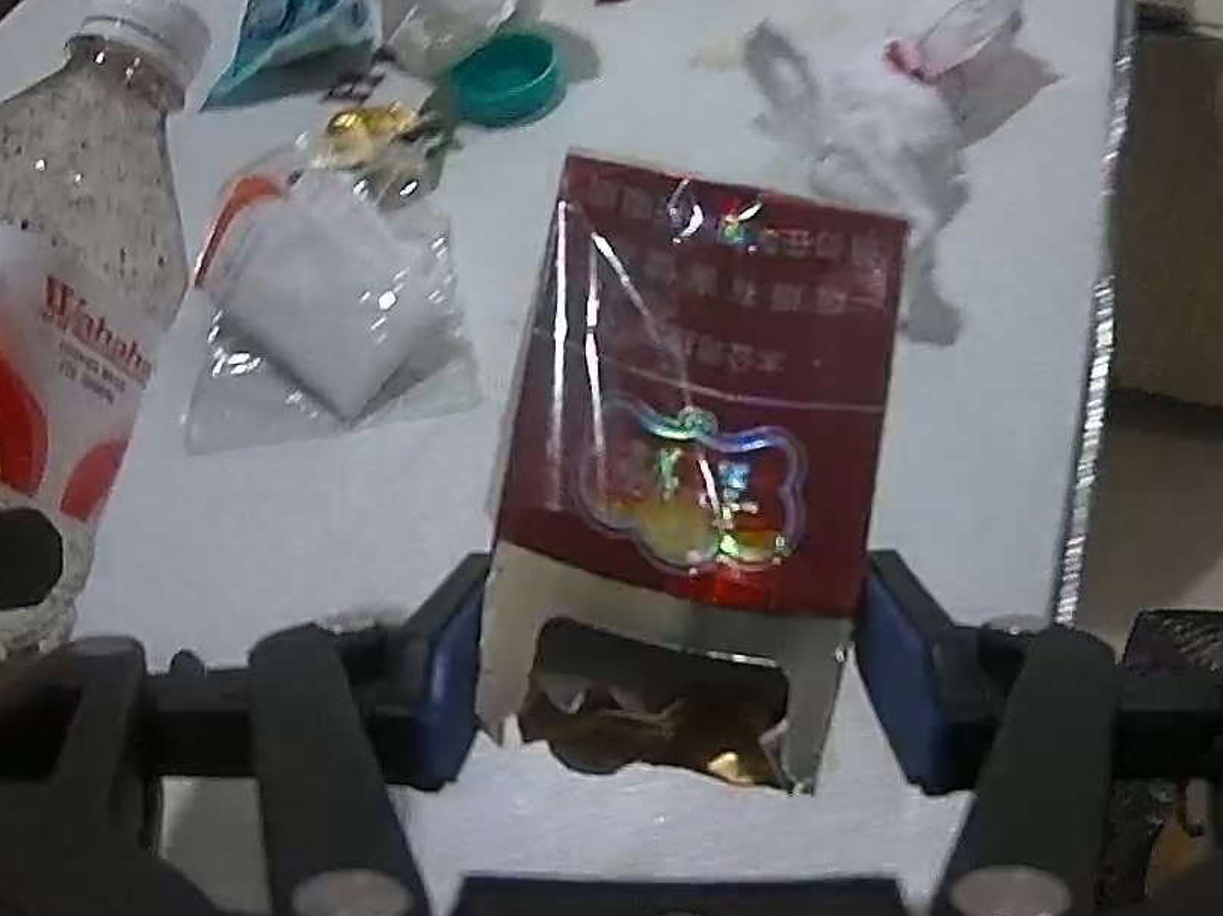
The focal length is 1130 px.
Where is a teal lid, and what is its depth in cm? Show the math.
Pixel: (508, 77)
Opposite edges: (455, 89), (559, 68)
Span in the image = √((559 - 455)² + (89 - 68)²) = 106 px
Actual span ≈ 4.9 cm
Distance = focal length · actual span / span in the image = 1130 · 4.9 / 106 = 52.2 cm
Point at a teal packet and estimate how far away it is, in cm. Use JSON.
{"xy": [296, 9], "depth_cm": 51.7}
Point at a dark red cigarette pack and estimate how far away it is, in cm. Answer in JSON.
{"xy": [702, 402], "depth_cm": 13.6}
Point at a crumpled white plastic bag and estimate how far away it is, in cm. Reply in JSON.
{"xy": [891, 107], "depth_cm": 40.4}
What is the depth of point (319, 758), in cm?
7.4
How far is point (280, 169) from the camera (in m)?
0.41
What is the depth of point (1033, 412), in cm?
35.7
